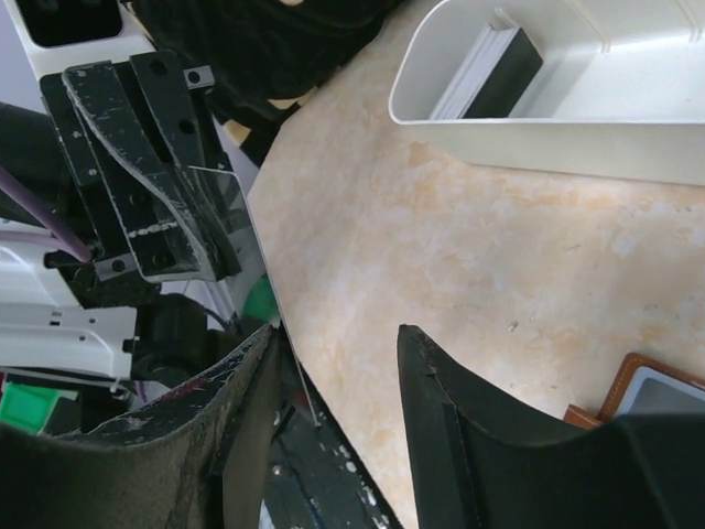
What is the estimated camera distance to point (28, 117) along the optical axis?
0.887ft

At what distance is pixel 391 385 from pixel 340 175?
0.842ft

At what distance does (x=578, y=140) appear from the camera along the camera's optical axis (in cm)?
25.7

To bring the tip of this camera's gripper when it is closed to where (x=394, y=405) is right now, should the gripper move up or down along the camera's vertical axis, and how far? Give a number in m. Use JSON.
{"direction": "down", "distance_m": 0.091}

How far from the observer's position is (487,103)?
1.125 feet

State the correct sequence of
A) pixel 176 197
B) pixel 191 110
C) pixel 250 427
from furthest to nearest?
1. pixel 191 110
2. pixel 176 197
3. pixel 250 427

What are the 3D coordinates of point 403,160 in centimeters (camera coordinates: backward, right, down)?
(-46.6, 5.0, -10.1)

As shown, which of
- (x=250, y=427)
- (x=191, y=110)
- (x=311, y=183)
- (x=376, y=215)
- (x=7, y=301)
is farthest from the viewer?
(x=311, y=183)

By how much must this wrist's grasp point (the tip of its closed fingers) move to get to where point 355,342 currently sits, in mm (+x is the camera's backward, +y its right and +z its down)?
(-293, 6, 51)

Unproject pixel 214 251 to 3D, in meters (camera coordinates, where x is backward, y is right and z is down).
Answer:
(-0.175, -0.051, -0.005)

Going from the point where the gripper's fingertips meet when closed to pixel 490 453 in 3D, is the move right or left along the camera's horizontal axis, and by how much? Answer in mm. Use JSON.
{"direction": "right", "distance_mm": 19}

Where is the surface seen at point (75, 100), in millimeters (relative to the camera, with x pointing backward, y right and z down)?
(-202, -118, -70)

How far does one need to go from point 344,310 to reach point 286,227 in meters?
0.183

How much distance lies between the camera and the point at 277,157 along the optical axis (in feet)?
2.271

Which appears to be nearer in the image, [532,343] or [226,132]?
[532,343]

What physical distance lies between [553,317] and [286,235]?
0.373m

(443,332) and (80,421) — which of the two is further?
(80,421)

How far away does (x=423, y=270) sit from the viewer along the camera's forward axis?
40.1cm

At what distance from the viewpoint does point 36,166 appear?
268mm

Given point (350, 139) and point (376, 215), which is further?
point (350, 139)

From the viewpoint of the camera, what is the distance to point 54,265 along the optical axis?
33.1cm

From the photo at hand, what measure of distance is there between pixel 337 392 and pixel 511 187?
23.5cm

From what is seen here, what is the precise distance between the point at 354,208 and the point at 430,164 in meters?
0.104

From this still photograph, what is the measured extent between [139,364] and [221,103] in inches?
15.05

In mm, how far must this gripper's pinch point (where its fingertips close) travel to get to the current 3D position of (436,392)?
62

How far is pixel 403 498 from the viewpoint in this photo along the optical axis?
1.144 ft

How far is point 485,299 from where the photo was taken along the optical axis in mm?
346
